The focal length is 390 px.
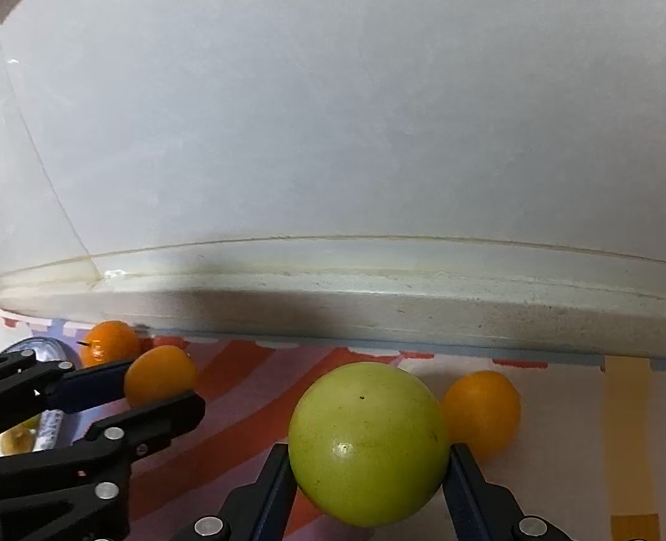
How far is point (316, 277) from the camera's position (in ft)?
0.60

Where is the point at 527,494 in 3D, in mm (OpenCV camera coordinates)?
(76, 85, 118)

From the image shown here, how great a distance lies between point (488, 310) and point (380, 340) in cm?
5.4

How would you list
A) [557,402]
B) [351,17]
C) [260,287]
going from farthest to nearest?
[260,287]
[557,402]
[351,17]

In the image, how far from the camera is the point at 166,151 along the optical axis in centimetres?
16.9

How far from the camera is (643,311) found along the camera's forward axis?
0.422 ft

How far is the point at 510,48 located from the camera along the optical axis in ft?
0.34

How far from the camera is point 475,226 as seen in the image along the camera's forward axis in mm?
152

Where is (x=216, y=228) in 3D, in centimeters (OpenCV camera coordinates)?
(-5.9, -2.3, 19.2)

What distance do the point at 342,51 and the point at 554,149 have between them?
0.08 metres

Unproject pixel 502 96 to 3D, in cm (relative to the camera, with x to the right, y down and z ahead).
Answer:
(5.6, -6.3, 11.6)

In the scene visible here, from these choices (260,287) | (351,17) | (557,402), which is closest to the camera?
(351,17)

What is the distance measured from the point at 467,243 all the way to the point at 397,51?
8.4 cm

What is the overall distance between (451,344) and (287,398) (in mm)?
82

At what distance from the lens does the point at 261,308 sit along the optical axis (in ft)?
0.64

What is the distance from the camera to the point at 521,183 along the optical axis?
0.13 metres

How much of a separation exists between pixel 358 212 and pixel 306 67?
66 mm

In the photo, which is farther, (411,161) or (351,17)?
(411,161)

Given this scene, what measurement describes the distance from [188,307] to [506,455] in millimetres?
182

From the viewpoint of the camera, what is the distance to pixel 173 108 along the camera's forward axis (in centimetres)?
15.3

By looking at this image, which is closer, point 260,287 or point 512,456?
point 512,456

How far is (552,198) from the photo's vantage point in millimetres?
132

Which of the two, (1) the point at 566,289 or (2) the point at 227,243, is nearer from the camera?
(1) the point at 566,289
